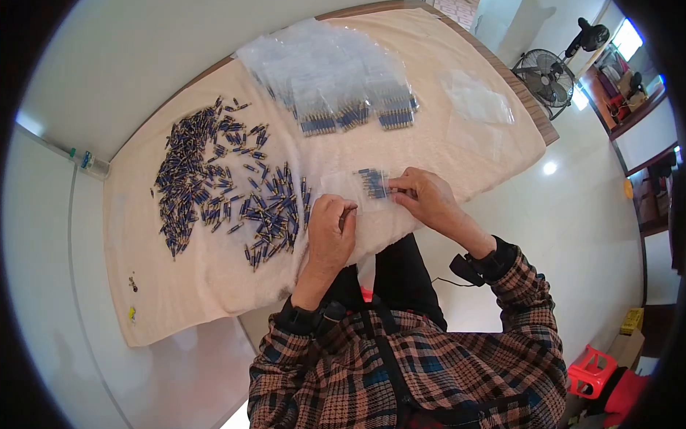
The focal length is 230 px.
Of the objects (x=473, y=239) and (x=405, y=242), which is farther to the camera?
(x=405, y=242)

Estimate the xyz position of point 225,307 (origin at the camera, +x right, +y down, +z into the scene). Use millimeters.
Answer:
(-222, 175, 356)

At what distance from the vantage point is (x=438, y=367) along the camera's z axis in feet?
0.704

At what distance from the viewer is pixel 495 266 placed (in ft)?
0.888

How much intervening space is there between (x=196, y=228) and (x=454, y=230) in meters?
0.466

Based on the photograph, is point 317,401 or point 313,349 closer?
point 317,401

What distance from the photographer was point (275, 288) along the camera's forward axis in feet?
1.164

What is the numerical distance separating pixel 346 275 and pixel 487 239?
0.435 metres

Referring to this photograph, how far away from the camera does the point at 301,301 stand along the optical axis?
312 millimetres

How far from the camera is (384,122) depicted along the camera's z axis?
0.390 m

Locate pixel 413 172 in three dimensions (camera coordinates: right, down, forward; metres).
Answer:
(0.111, -0.066, 0.338)

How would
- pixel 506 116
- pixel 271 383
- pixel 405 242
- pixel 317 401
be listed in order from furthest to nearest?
pixel 405 242, pixel 506 116, pixel 271 383, pixel 317 401

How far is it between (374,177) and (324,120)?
14.6 cm

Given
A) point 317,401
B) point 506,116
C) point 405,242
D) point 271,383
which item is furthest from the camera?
point 405,242

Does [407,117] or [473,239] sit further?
[407,117]

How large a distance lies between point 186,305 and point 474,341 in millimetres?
542

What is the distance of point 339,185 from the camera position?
37.6cm

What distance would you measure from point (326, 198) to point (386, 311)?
0.257m

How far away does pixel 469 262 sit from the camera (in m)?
0.313

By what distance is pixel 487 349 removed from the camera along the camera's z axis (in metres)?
0.232

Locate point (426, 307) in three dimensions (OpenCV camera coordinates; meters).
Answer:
(0.238, 0.262, 0.567)

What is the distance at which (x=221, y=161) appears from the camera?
0.416m

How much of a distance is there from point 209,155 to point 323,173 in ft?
0.892
